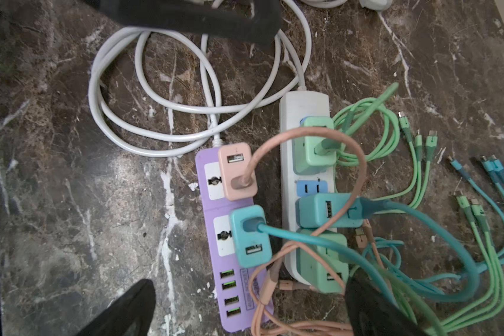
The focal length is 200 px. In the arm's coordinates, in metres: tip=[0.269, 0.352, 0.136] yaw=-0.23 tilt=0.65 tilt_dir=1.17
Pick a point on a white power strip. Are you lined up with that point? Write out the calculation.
White power strip: at (300, 103)
Spot straight below the gripper: (239, 263)
Gap right in the picture ≈ 0.070 m
Gap up in the picture ≈ 0.142 m
Picture right, in the arm's axes = (cos(yaw), sin(yaw)) = (cos(-0.23), sin(-0.23)) = (0.974, -0.228)
Picture up, in the arm's axes = (-sin(yaw), cos(yaw)) = (0.228, 0.974)
Move = gap right * picture right + gap up * picture up = 0.070 * (0.974, -0.228) + 0.142 * (0.228, 0.974) = (0.101, 0.122) m
Target = tip + move = (0.269, 0.352) + (0.101, 0.122) = (0.370, 0.474) m
Distance to move = sqrt(0.101^2 + 0.122^2) = 0.158 m
Lined up (within 0.02 m)? 0.158 >= 0.02, so no
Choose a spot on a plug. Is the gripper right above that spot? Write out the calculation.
Plug: at (234, 155)
Spot straight below the gripper: (239, 263)
Gap right in the picture ≈ -0.005 m
Gap up in the picture ≈ 0.073 m
Picture right, in the arm's axes = (cos(yaw), sin(yaw)) = (cos(-0.23), sin(-0.23)) = (0.974, -0.228)
Picture up, in the arm's axes = (-sin(yaw), cos(yaw)) = (0.228, 0.974)
Move = gap right * picture right + gap up * picture up = -0.005 * (0.974, -0.228) + 0.073 * (0.228, 0.974) = (0.012, 0.072) m
Target = tip + move = (0.269, 0.352) + (0.012, 0.072) = (0.281, 0.424) m
Distance to move = sqrt(0.012^2 + 0.072^2) = 0.073 m
Lined up (within 0.02 m)? 0.073 >= 0.02, so no
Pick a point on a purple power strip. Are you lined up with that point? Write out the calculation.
Purple power strip: at (236, 303)
Spot straight below the gripper: (239, 263)
Gap right in the picture ≈ 0.001 m
Gap up in the picture ≈ -0.042 m
Picture right, in the arm's axes = (cos(yaw), sin(yaw)) = (cos(-0.23), sin(-0.23)) = (0.974, -0.228)
Picture up, in the arm's axes = (-sin(yaw), cos(yaw)) = (0.228, 0.974)
Move = gap right * picture right + gap up * picture up = 0.001 * (0.974, -0.228) + (-0.042) * (0.228, 0.974) = (-0.009, -0.041) m
Target = tip + move = (0.269, 0.352) + (-0.009, -0.041) = (0.260, 0.311) m
Distance to move = sqrt((-0.009)^2 + (-0.041)^2) = 0.042 m
Lined up (within 0.02 m)? 0.042 >= 0.02, so no
